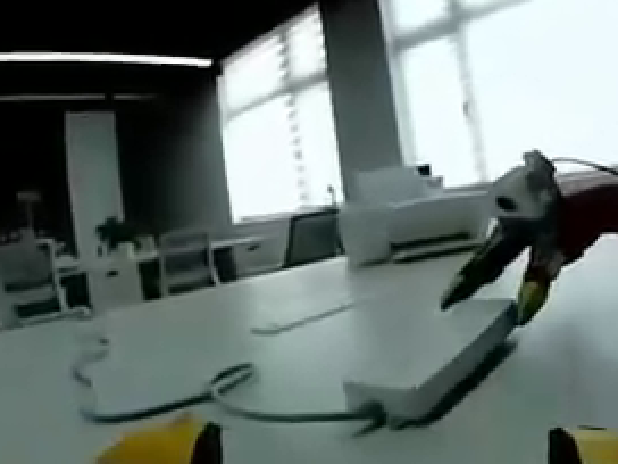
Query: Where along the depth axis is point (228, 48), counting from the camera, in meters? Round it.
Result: 4.64 m
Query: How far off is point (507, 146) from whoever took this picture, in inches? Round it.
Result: 109 in
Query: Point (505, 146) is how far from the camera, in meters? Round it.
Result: 2.78 m
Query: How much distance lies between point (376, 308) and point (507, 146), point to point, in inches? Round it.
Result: 95 in
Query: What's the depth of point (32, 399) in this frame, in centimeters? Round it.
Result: 46 cm
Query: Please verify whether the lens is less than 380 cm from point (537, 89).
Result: yes
